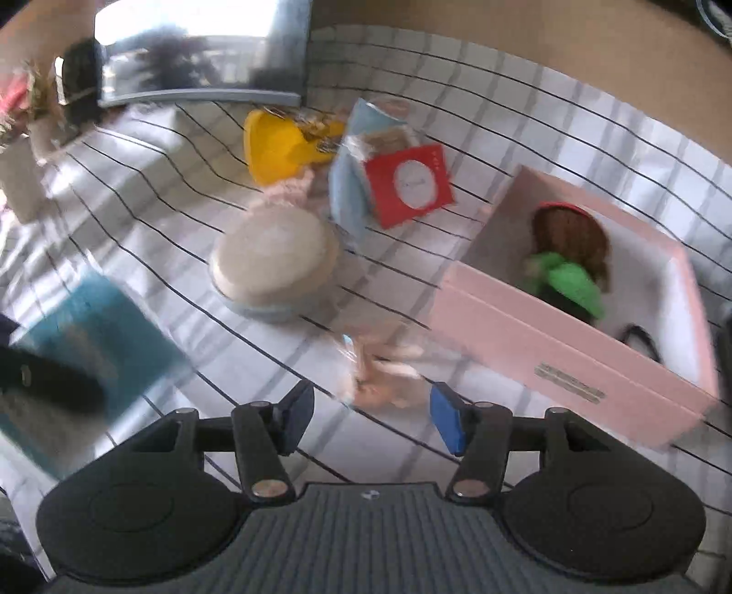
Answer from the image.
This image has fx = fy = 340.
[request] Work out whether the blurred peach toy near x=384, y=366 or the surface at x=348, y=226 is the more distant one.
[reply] The surface at x=348, y=226
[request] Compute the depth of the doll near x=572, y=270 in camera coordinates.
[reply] 8.6 inches
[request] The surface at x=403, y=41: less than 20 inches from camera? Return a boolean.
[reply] True
